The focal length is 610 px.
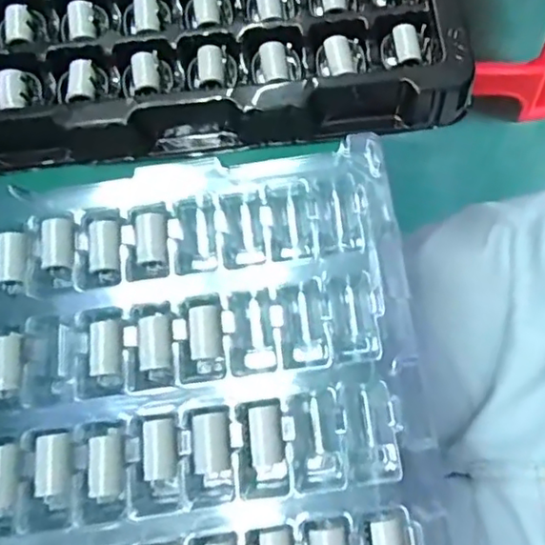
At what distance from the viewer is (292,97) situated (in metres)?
0.28

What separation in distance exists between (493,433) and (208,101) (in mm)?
256

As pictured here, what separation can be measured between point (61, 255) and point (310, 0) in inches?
7.08

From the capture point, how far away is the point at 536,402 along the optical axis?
363 millimetres

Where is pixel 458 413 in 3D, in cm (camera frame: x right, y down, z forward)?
(12.5, 8.9, 41.1)

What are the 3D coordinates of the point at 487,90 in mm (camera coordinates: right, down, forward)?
(364, -310, 965)

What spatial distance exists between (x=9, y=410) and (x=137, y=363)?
0.166 ft

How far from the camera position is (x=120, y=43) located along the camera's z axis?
0.989 feet

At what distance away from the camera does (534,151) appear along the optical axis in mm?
1074

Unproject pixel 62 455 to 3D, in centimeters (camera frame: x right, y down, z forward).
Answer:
(-7.7, 6.6, 25.1)

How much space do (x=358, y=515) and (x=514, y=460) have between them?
0.17 m

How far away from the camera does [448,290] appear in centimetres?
39.5

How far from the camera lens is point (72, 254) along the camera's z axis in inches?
10.58

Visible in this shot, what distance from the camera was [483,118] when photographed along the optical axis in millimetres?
1060

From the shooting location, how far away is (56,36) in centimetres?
31.6

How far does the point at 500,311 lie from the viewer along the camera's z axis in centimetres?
39.4

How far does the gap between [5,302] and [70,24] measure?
147mm
